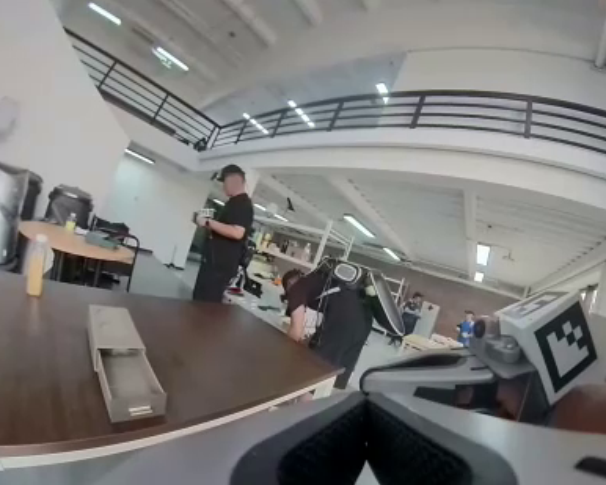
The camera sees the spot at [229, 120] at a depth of 7957 mm.
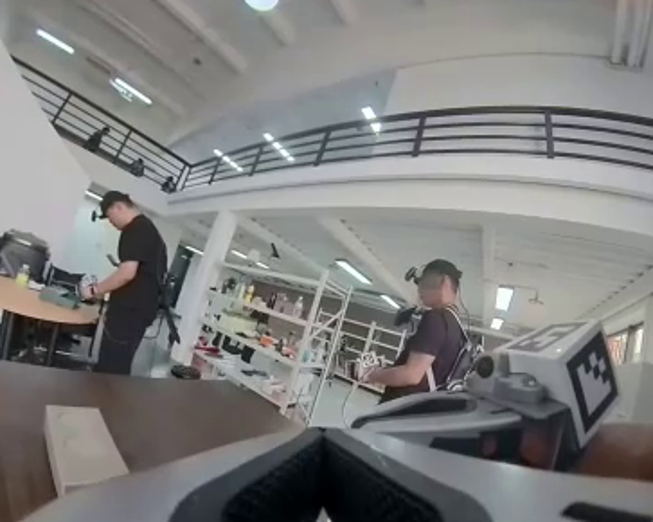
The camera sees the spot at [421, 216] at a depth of 2332 mm.
